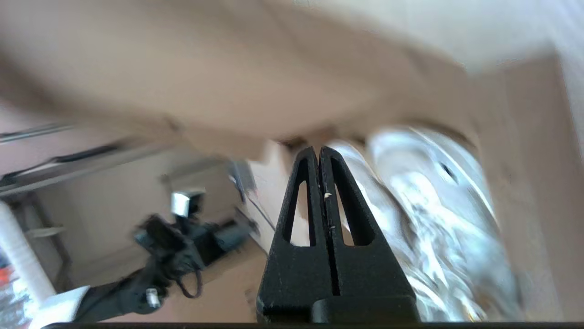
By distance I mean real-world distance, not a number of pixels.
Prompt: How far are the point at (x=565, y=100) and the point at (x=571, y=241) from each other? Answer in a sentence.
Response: distance from the point at (x=565, y=100) to the point at (x=571, y=241) is roughly 0.108 meters

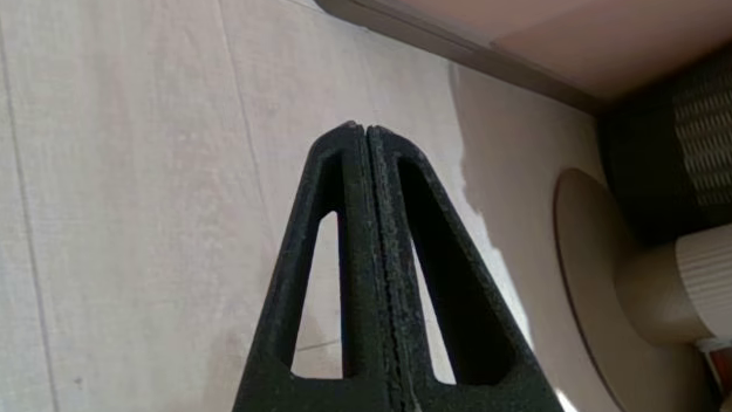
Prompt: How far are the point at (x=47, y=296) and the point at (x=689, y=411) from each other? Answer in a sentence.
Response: distance from the point at (x=47, y=296) to the point at (x=689, y=411) is roughly 1.006 meters

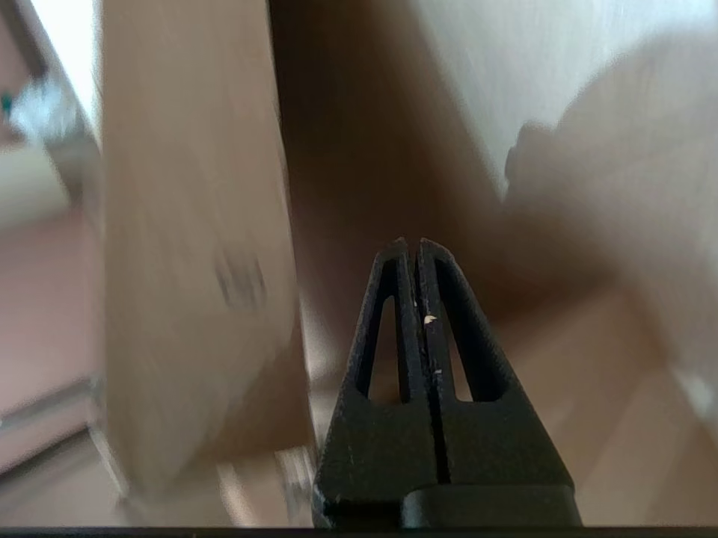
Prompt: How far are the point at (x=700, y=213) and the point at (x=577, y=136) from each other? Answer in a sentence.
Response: distance from the point at (x=700, y=213) to the point at (x=577, y=136) is roughly 0.038 meters

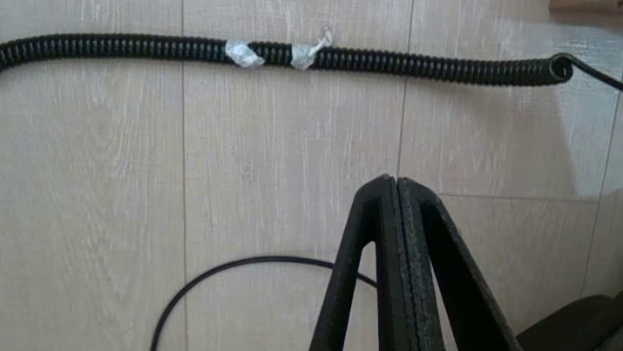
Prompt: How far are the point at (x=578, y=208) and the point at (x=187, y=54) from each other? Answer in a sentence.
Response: distance from the point at (x=578, y=208) to the point at (x=187, y=54) is roughly 0.393 meters

